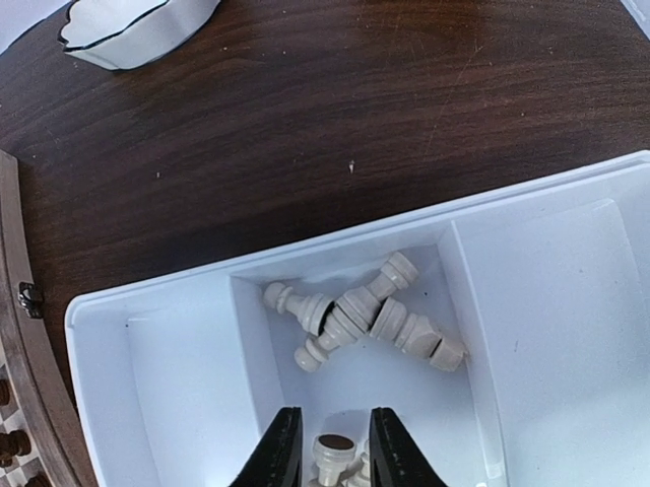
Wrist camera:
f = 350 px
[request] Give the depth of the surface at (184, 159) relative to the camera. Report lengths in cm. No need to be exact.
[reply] about 17 centimeters
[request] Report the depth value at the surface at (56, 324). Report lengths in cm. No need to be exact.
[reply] about 16 centimeters
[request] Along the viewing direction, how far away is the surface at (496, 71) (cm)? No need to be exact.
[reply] about 16 centimeters
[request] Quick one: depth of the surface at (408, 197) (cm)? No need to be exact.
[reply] about 15 centimeters
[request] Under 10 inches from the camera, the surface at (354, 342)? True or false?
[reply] true
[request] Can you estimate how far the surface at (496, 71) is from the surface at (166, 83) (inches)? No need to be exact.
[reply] about 8 inches
